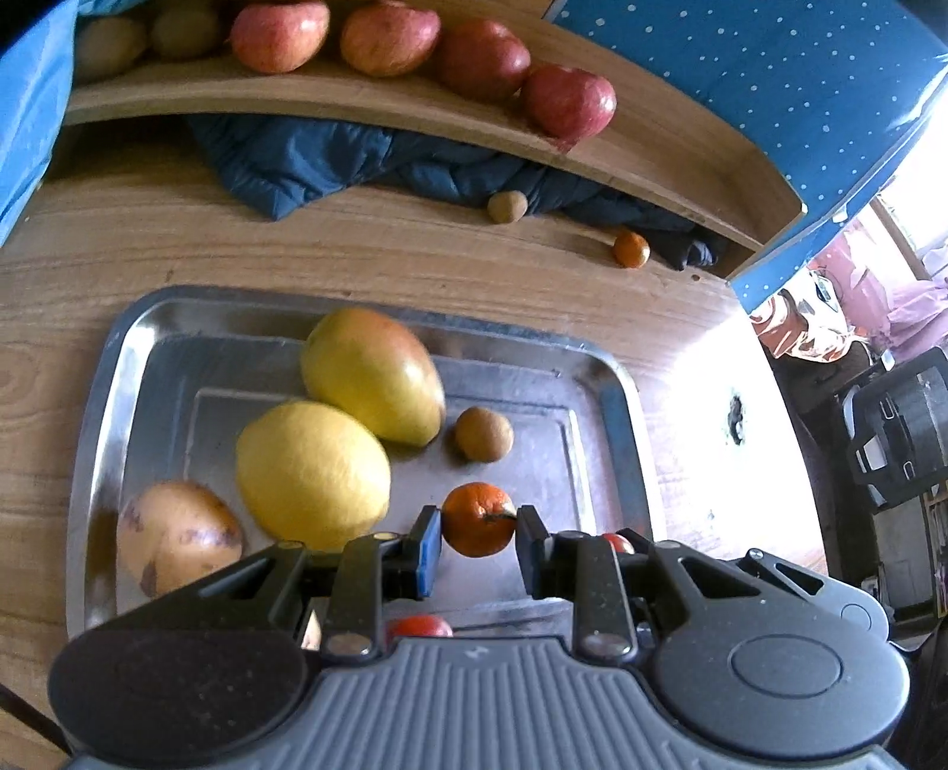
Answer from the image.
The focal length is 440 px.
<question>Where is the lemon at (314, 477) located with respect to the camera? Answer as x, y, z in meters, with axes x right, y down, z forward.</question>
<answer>(-0.056, 0.023, 0.142)</answer>
